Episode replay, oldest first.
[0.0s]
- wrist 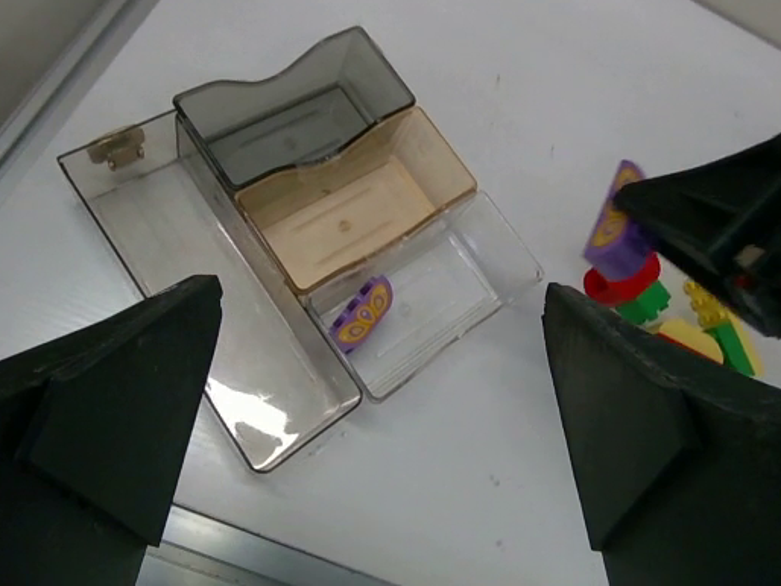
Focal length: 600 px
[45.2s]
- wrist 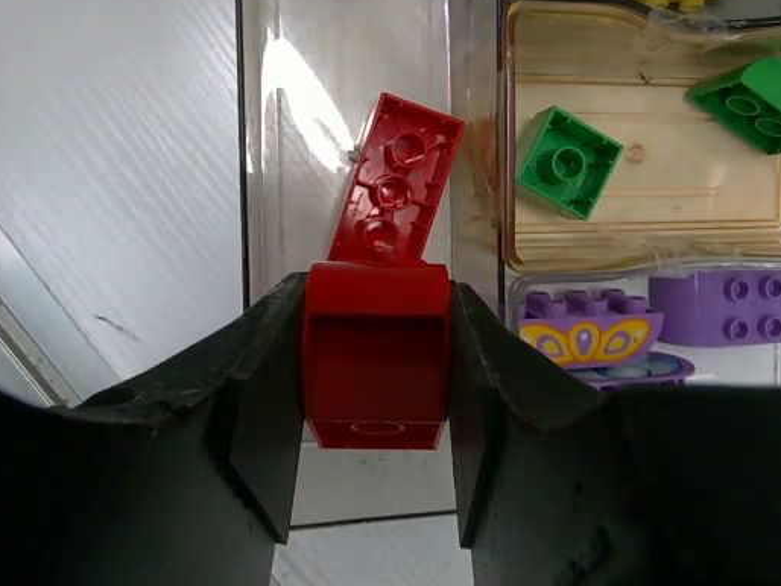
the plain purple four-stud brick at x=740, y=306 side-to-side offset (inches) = right: 5.5
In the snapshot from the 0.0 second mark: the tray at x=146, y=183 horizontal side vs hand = left
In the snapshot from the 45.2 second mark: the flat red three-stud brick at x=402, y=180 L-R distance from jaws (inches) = right: 0.2
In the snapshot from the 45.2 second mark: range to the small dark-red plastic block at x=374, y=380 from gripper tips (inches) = 1.1
